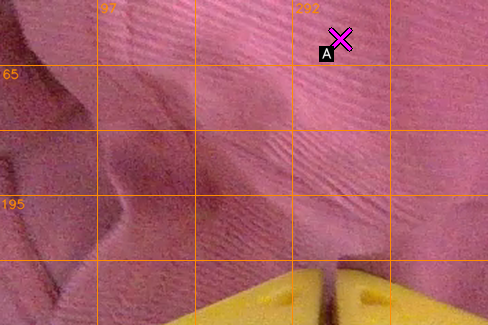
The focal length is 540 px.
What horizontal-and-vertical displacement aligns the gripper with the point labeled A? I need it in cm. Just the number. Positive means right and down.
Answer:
(+0.2, -4.4)
